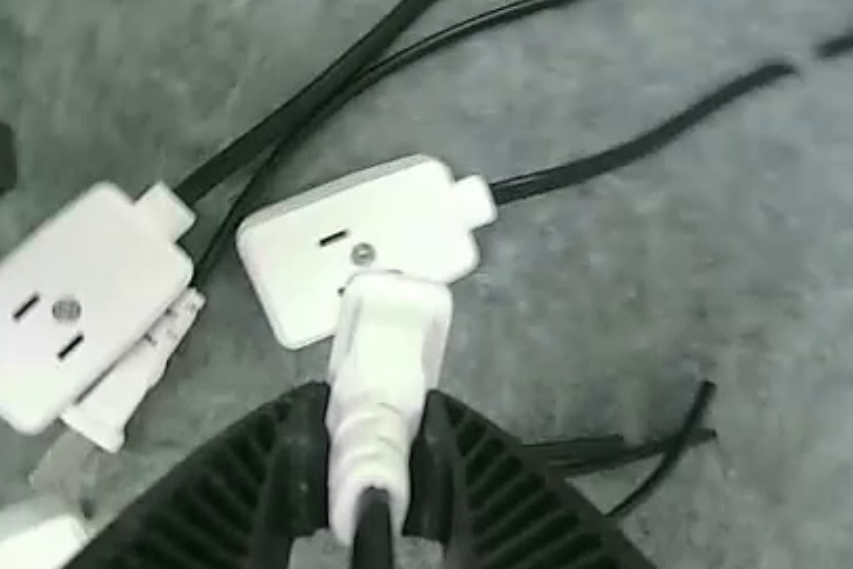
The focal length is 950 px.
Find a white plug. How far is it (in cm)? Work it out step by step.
Position in the image: (401, 216)
Edge pixels: (257, 290), (487, 190)
Span in the image = √((487 − 257)² + (290 − 190)²) = 251 px
Real span ≈ 5.7 cm
Depth = focal length × real span / span in the image = 950 × 5.7 / 251 = 21.6 cm
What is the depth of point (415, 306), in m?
0.129
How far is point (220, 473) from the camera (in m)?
0.101
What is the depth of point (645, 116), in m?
0.244
